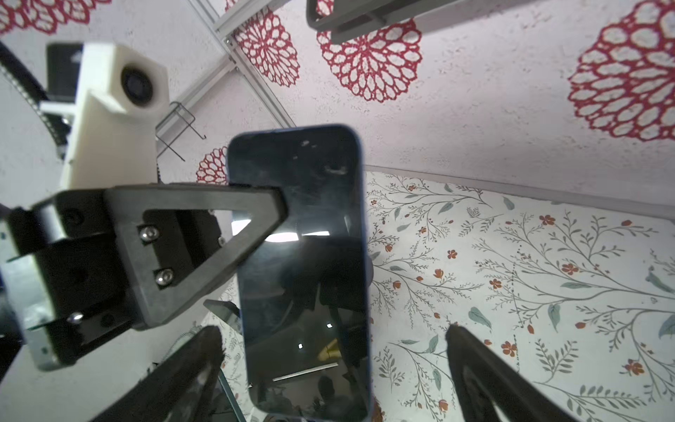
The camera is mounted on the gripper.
**Question:** Distance from the jaw tips to the phone along the approach axis?
a: 3 cm
b: 2 cm
**Answer:** a

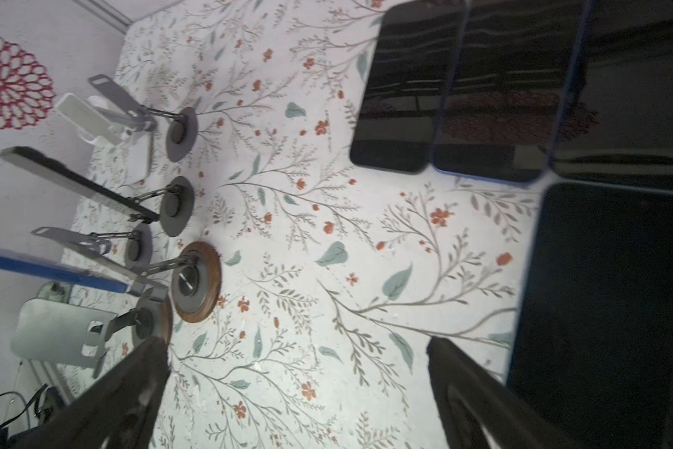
**Question:** Distance from the jaw tips to the dark glossy-screened phone located at <601, 358> along the approach axis?
a: 2 cm
b: 7 cm
c: 4 cm
**Answer:** c

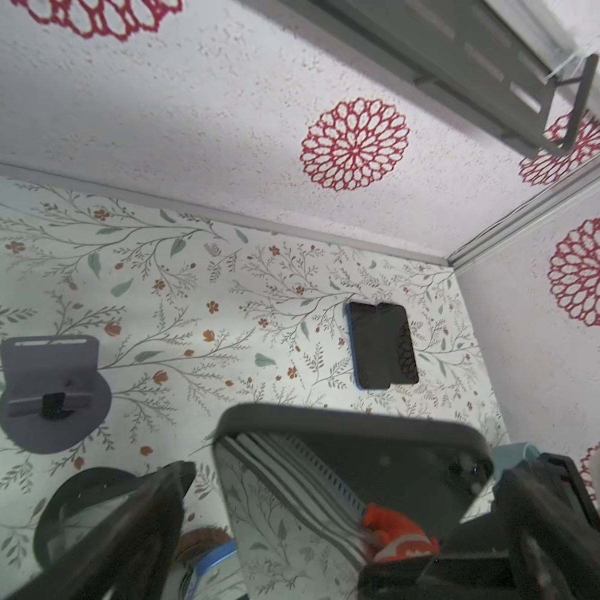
**Question:** Distance from the jaw tips to the grey stand located at <54, 401> along the approach axis?
a: 16 cm
b: 29 cm
c: 8 cm
**Answer:** a

